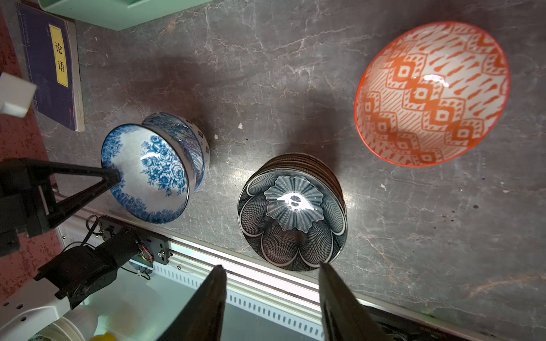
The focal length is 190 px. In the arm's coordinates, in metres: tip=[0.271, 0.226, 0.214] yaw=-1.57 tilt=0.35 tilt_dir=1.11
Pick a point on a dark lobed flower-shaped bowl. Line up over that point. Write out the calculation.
Dark lobed flower-shaped bowl: pixel (291, 207)
Where the gripper would land: (307, 177)
Offset right in the image ~ -0.020 m
Offset up in the image ~ -0.044 m
Image right, in the arm's axes = (cos(yaw), sin(yaw)) = (cos(-1.57), sin(-1.57)) = (0.001, -1.000)
Image up, in the arm's axes = (-sin(yaw), cos(yaw)) = (1.000, 0.001)
Move = offset right * image right + offset up * image up = -0.020 * (0.001, -1.000) + (-0.044) * (1.000, 0.001) = (-0.044, 0.020) m
Goal = tip + move = (0.271, 0.226) + (-0.044, 0.020) = (0.227, 0.246) m
Distance to move = sqrt((-0.044)**2 + 0.020**2) = 0.048 m
Already lined up (within 0.02 m)? 0.048 >= 0.02, so no
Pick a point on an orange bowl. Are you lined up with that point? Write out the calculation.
Orange bowl: pixel (433, 93)
Where the gripper would land: (307, 177)
Offset right in the image ~ 0.121 m
Offset up in the image ~ 0.085 m
Image right, in the arm's axes = (cos(yaw), sin(yaw)) = (cos(-1.57), sin(-1.57)) = (0.001, -1.000)
Image up, in the arm's axes = (-sin(yaw), cos(yaw)) = (1.000, 0.001)
Move = offset right * image right + offset up * image up = 0.121 * (0.001, -1.000) + 0.085 * (1.000, 0.001) = (0.085, -0.121) m
Goal = tip + move = (0.271, 0.226) + (0.085, -0.121) = (0.356, 0.105) m
Distance to move = sqrt(0.085**2 + (-0.121)**2) = 0.148 m
Lined up (within 0.02 m)? 0.148 >= 0.02, so no
